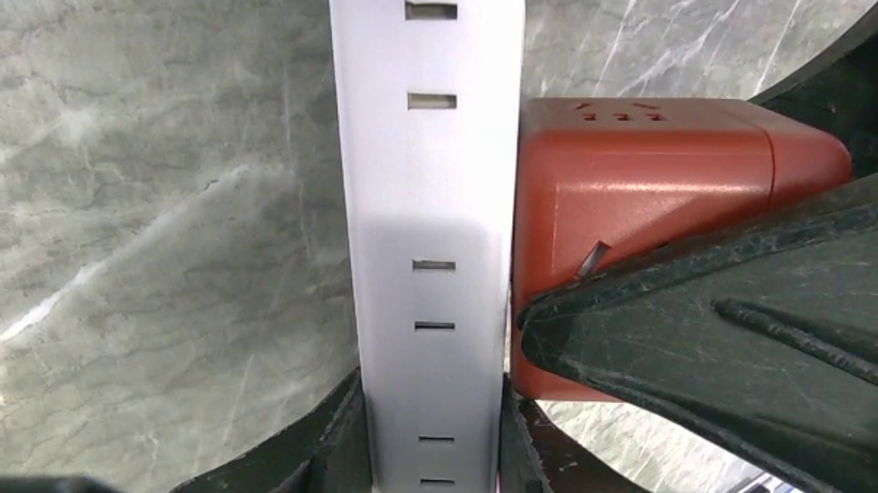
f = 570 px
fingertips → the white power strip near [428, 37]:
8.6 centimetres
